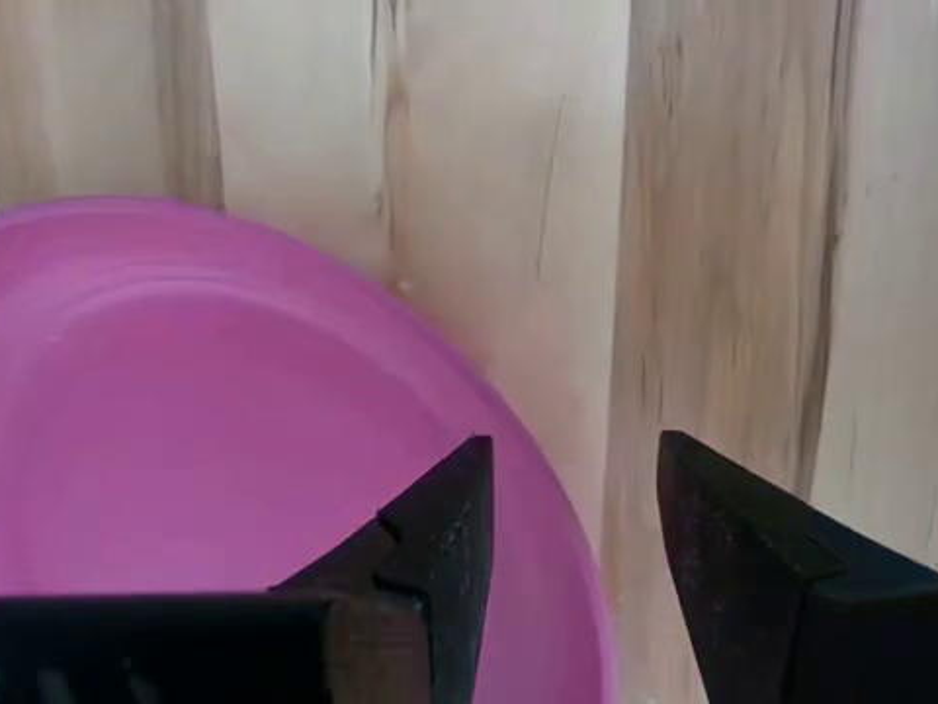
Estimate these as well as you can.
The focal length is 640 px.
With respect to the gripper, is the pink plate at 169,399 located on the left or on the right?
Left.

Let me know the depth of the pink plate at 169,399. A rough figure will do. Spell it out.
Fifteen centimetres.

